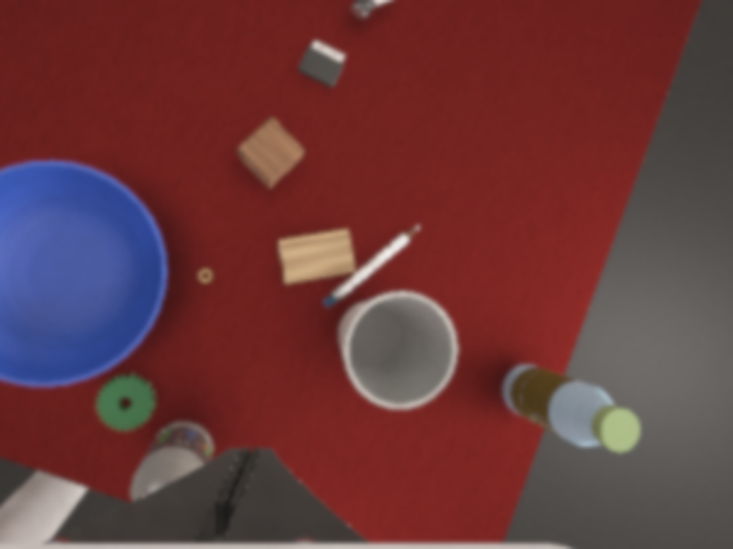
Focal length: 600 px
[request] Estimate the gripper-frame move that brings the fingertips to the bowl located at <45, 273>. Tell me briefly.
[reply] To get to the bowl located at <45, 273>: 22.7 centimetres left, 1.5 centimetres up and 35.6 centimetres forward.
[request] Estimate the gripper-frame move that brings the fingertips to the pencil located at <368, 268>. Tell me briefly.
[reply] To get to the pencil located at <368, 268>: 4.0 centimetres right, 1.5 centimetres up and 39.8 centimetres forward.
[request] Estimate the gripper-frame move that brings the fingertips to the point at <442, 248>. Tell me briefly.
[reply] To get to the point at <442, 248>: 10.9 centimetres right, 3.2 centimetres up and 41.9 centimetres forward.
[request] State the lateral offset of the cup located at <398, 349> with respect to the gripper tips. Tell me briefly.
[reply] Should be 6.7 centimetres right.
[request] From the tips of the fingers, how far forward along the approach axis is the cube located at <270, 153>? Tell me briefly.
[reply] The cube located at <270, 153>: 36.0 centimetres.
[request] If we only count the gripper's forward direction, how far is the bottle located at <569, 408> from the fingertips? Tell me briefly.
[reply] Still 31.2 centimetres.
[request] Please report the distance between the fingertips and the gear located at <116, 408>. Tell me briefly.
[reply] About 39.8 centimetres.
